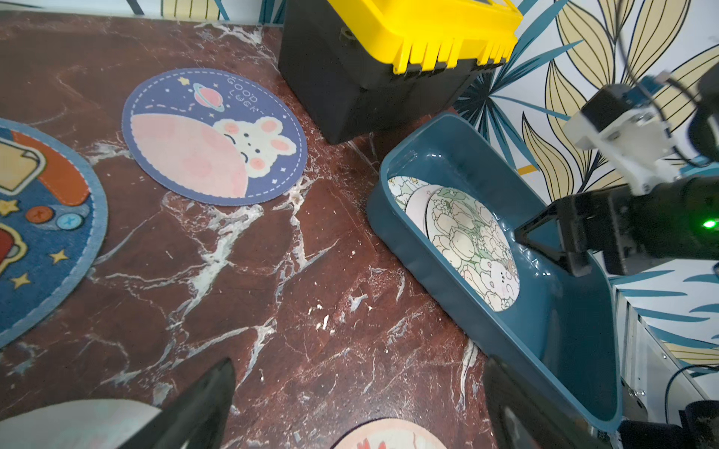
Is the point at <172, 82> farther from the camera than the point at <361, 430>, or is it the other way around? the point at <172, 82>
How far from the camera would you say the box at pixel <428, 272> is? roughly 0.271 metres
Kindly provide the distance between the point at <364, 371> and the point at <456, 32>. roughly 0.345 metres
